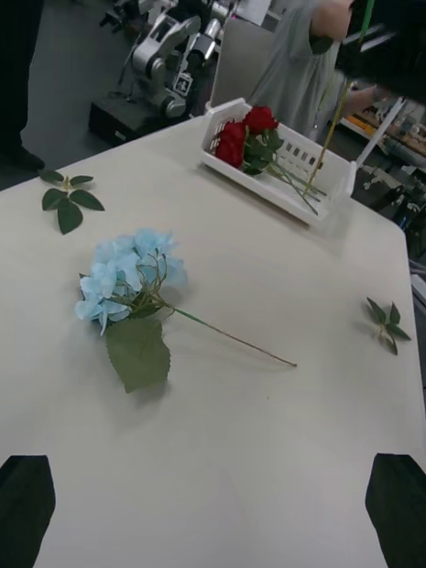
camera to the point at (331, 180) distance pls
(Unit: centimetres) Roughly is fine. 99 centimeters
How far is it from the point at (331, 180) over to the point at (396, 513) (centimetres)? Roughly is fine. 100 centimeters
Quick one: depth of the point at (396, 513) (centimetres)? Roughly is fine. 10 centimeters
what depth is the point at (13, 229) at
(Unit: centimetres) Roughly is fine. 49 centimeters
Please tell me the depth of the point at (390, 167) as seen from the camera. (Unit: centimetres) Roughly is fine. 422 centimeters
